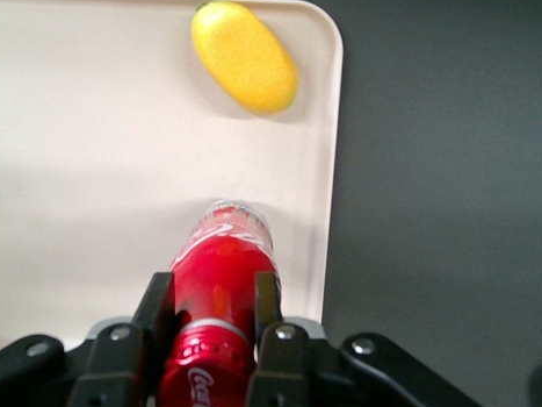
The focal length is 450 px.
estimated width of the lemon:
45 millimeters
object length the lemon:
83 millimeters
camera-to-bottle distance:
111 millimeters
